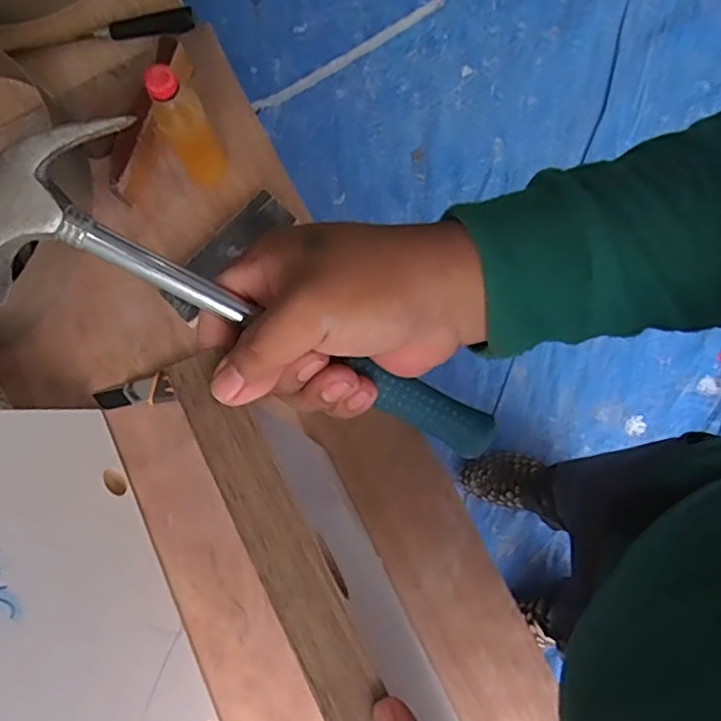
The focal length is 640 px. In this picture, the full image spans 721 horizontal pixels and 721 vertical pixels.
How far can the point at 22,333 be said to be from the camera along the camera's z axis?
75.8cm

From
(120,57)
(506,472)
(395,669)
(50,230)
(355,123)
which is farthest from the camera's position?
(355,123)

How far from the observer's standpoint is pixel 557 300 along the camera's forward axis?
0.28 metres

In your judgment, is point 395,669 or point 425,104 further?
point 425,104

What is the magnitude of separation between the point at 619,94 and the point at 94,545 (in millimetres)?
1385

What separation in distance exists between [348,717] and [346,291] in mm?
174

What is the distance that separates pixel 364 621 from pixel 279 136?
1.15 meters

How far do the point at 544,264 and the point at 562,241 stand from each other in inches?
0.45

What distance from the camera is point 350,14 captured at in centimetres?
149.5

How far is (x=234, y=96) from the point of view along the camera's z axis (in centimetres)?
78.3

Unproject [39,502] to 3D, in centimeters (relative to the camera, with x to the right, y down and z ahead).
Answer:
(-30.1, 13.3, 57.8)

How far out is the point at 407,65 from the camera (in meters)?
1.48

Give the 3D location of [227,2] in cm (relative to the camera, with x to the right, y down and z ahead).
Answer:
(-30.1, -80.5, 145.2)

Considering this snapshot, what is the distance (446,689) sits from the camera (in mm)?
654

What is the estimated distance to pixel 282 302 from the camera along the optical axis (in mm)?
260

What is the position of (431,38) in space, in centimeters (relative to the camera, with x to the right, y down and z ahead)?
(15.9, -73.0, 148.2)

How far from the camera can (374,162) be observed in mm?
1422

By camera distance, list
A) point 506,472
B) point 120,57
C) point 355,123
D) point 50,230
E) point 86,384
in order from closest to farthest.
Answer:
1. point 50,230
2. point 86,384
3. point 120,57
4. point 506,472
5. point 355,123

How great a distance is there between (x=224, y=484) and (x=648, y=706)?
21.2cm

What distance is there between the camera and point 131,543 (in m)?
0.66

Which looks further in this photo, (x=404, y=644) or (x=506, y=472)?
(x=506, y=472)

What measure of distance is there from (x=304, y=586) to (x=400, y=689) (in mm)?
462

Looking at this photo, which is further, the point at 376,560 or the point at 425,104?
the point at 425,104
